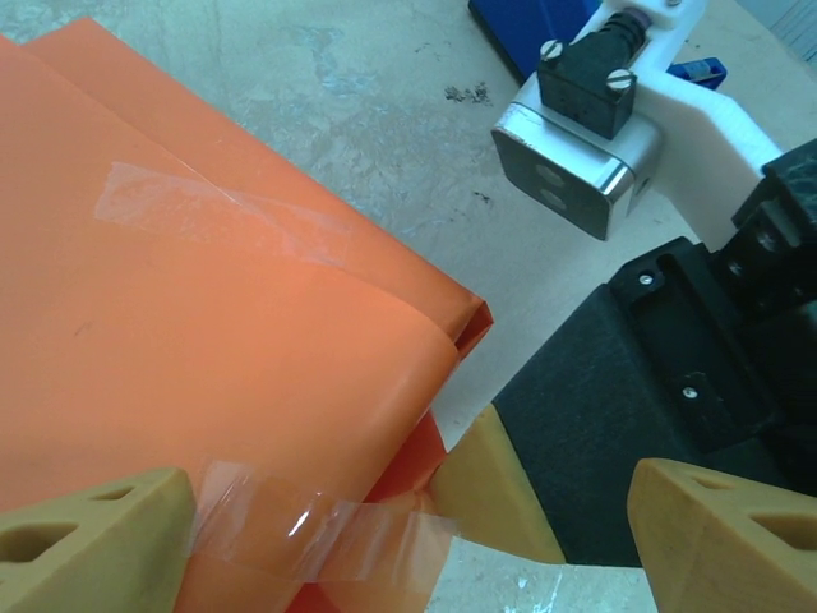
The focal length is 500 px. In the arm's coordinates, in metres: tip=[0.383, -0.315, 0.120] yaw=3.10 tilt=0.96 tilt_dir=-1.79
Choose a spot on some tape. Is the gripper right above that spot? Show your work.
Tape: pixel (318, 543)
Going straight down, the gripper lands at: (375, 501)
Error right in the picture ≈ -0.013 m
Error up in the picture ≈ -0.010 m
Picture right, in the arm's axes = (cos(yaw), sin(yaw)) = (cos(3.10), sin(3.10)) = (-0.999, 0.042)
Picture up, in the arm's axes = (-sin(yaw), cos(yaw)) = (-0.042, -0.999)
Move = error right · picture right + error up · picture up = -0.013 · (-0.999, 0.042) + (-0.010) · (-0.042, -0.999) = (0.013, 0.009) m
Goal = tip + move = (0.383, -0.315) + (0.013, 0.009) = (0.396, -0.306) m
Distance to move = √(0.013² + 0.009²) = 0.016 m
Lined up (within 0.02 m)? 0.016 < 0.02, so yes
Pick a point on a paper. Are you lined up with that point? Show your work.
Paper: pixel (229, 318)
Going straight down, the gripper lands at: (375, 501)
Error right in the picture ≈ -0.040 m
Error up in the picture ≈ 0.039 m
Picture right, in the arm's axes = (cos(yaw), sin(yaw)) = (cos(3.10), sin(3.10)) = (-0.999, 0.042)
Picture up, in the arm's axes = (-sin(yaw), cos(yaw)) = (-0.042, -0.999)
Move = error right · picture right + error up · picture up = -0.040 · (-0.999, 0.042) + 0.039 · (-0.042, -0.999) = (0.038, -0.041) m
Goal = tip + move = (0.383, -0.315) + (0.038, -0.041) = (0.421, -0.356) m
Distance to move = √(0.038² + (-0.041)²) = 0.056 m
Lined up (within 0.02 m)? 0.056 ≥ 0.02, so no
